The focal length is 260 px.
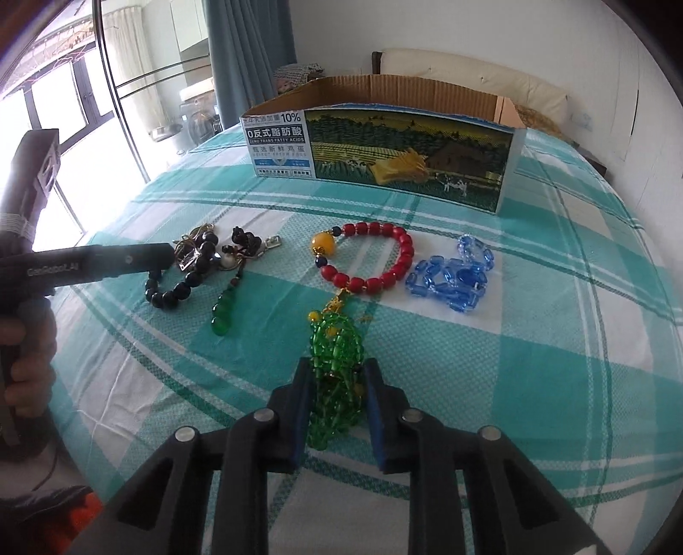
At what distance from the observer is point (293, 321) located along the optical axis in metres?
0.15

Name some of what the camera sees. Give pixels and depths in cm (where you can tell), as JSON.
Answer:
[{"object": "green gourd pendant", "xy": [222, 316], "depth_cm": 15.5}, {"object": "blue bead strand", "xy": [457, 278]}, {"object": "green bead strand", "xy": [337, 342]}, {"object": "red bead bracelet", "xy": [380, 256]}]

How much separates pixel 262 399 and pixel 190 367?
0.05 m

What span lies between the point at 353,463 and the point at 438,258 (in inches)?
5.30

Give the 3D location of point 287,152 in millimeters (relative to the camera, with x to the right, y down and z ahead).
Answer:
(-52, -151, 244)

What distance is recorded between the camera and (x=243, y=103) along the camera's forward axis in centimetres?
134.2

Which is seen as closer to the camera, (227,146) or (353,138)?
(353,138)

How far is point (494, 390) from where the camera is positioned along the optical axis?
11.2 cm

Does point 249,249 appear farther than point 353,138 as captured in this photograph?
No

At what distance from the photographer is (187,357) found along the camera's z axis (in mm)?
142

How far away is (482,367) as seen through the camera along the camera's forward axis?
0.12m

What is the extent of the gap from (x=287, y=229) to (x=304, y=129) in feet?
0.35

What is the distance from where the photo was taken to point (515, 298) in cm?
14.5

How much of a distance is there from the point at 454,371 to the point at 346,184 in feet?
0.67

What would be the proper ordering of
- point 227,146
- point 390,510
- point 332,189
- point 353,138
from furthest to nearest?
1. point 227,146
2. point 332,189
3. point 353,138
4. point 390,510

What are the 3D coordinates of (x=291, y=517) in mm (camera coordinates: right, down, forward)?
(-20, 99, 85)

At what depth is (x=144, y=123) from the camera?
5.974ft

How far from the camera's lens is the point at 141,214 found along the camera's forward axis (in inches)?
11.15
